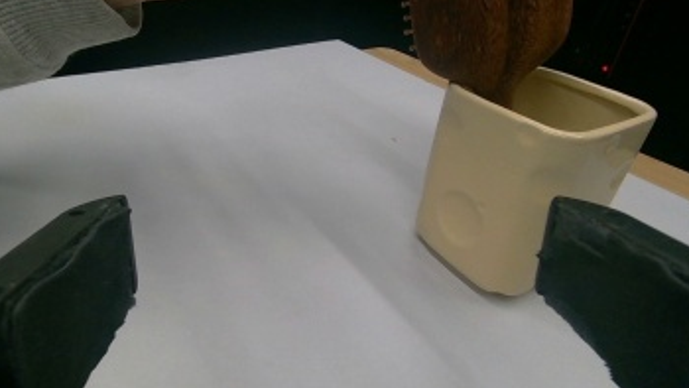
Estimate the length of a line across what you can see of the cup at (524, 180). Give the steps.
True span ~ 13.5 cm
Edges: (485, 291), (562, 74)
Span in pixels = sqrt((562 - 485)**2 + (291 - 74)**2) = 230 px
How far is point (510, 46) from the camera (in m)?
0.210
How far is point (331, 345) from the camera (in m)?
0.221
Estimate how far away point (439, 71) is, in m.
0.236
